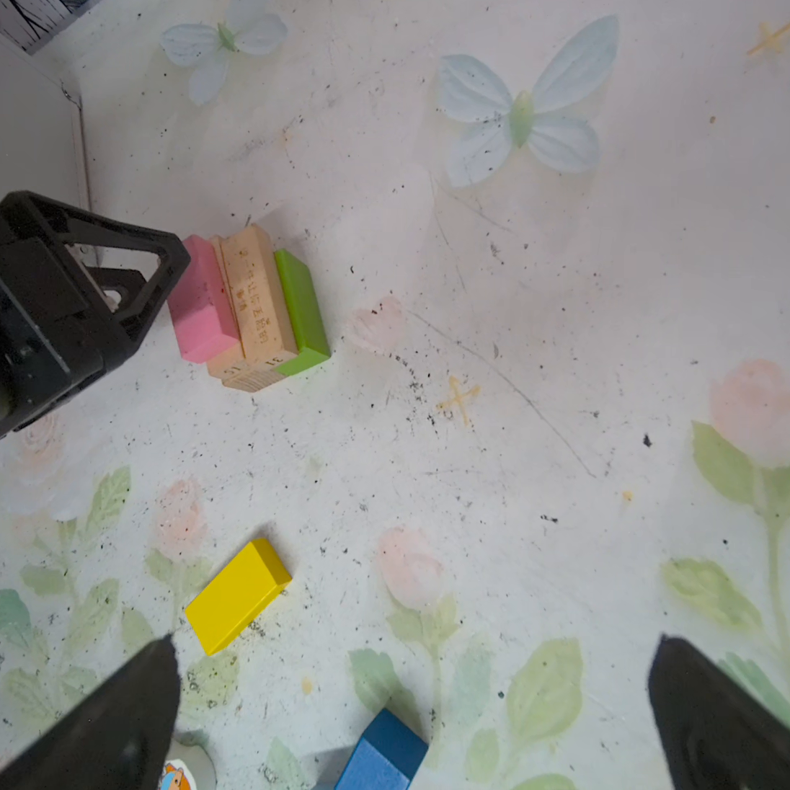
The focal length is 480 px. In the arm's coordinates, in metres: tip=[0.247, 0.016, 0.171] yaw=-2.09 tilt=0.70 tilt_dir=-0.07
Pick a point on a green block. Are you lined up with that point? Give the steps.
Green block: at (300, 307)
Spot straight below the gripper: (518, 544)
Gap right in the picture ≈ -0.117 m
Gap up in the picture ≈ 0.122 m
Picture right, in the arm's axes = (cos(yaw), sin(yaw)) = (cos(-2.09), sin(-2.09)) = (-0.496, -0.868)
Picture up, in the arm's axes = (-sin(yaw), cos(yaw)) = (0.868, -0.496)
Move = gap right × picture right + gap up × picture up = -0.117 × (-0.496, -0.868) + 0.122 × (0.868, -0.496) = (0.164, 0.041) m
Goal = tip + move = (0.247, 0.016) + (0.164, 0.041) = (0.411, 0.057) m
Length of the move = √(0.164² + 0.041²) = 0.169 m
Lined up (within 0.02 m)? 0.169 ≥ 0.02, so no
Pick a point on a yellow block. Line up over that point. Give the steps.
Yellow block: at (236, 598)
Spot straight below the gripper: (518, 544)
Gap right in the picture ≈ -0.158 m
Gap up in the picture ≈ -0.033 m
Picture right, in the arm's axes = (cos(yaw), sin(yaw)) = (cos(-2.09), sin(-2.09)) = (-0.496, -0.868)
Picture up, in the arm's axes = (-sin(yaw), cos(yaw)) = (0.868, -0.496)
Move = gap right × picture right + gap up × picture up = -0.158 × (-0.496, -0.868) + (-0.033) × (0.868, -0.496) = (0.050, 0.154) m
Goal = tip + move = (0.247, 0.016) + (0.050, 0.154) = (0.297, 0.170) m
Length of the move = √(0.050² + 0.154²) = 0.162 m
Already lined up (within 0.02 m)? 0.162 ≥ 0.02, so no
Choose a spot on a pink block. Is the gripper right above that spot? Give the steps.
Pink block: at (202, 303)
Spot straight below the gripper: (518, 544)
Gap right in the picture ≈ -0.155 m
Gap up in the picture ≈ 0.118 m
Picture right, in the arm's axes = (cos(yaw), sin(yaw)) = (cos(-2.09), sin(-2.09)) = (-0.496, -0.868)
Picture up, in the arm's axes = (-sin(yaw), cos(yaw)) = (0.868, -0.496)
Move = gap right × picture right + gap up × picture up = -0.155 × (-0.496, -0.868) + 0.118 × (0.868, -0.496) = (0.179, 0.076) m
Goal = tip + move = (0.247, 0.016) + (0.179, 0.076) = (0.426, 0.092) m
Length of the move = √(0.179² + 0.076²) = 0.194 m
Lined up (within 0.02 m)? 0.194 ≥ 0.02, so no
